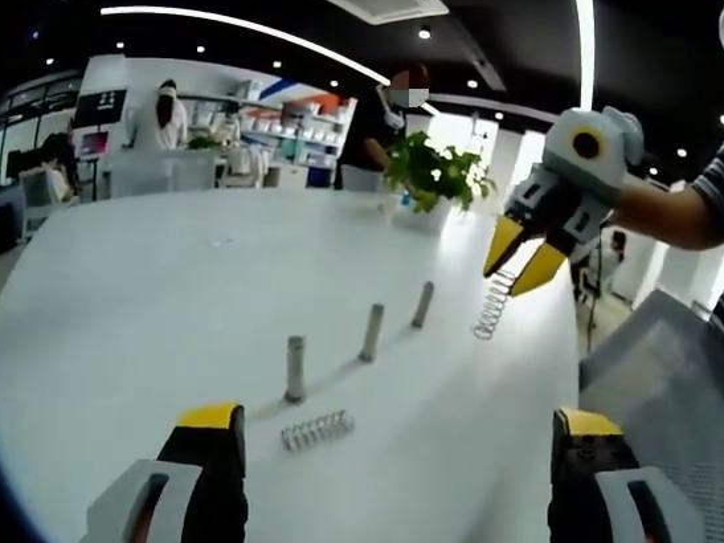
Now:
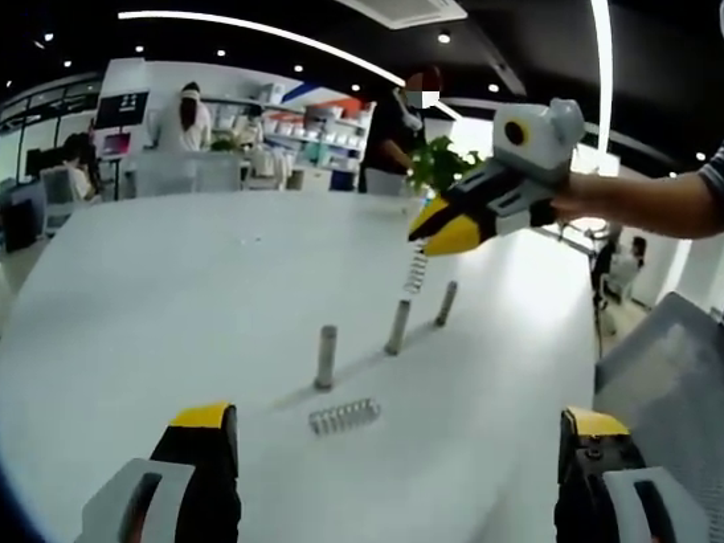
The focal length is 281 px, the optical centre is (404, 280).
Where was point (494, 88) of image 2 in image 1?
[473, 84]
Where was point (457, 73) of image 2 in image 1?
[436, 69]
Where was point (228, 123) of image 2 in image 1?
[205, 121]
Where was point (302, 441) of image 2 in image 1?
[277, 457]
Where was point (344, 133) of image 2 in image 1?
[322, 129]
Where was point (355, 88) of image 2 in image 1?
[333, 84]
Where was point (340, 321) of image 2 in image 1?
[312, 327]
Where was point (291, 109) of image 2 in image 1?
[269, 105]
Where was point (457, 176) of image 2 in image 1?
[435, 173]
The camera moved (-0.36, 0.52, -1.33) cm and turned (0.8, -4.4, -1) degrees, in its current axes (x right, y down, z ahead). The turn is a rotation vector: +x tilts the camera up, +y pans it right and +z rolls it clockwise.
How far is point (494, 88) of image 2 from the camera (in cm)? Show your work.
In image 1: (473, 84)
Lens distortion: too large to triangulate
Depth ≈ 384.3 cm
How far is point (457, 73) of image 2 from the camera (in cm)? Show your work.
In image 1: (436, 69)
Lens distortion: too large to triangulate
Depth ≈ 367.8 cm
